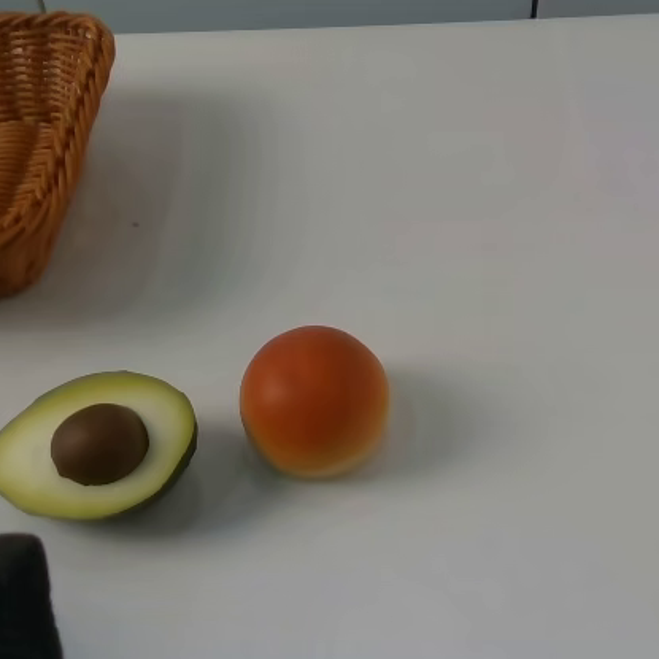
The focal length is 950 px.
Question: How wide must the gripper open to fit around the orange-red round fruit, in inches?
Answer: approx. 2.5 in

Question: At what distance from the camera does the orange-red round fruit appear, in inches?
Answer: approx. 15.6 in

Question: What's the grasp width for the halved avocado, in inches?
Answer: approx. 3.3 in

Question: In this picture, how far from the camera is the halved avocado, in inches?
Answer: approx. 15.4 in

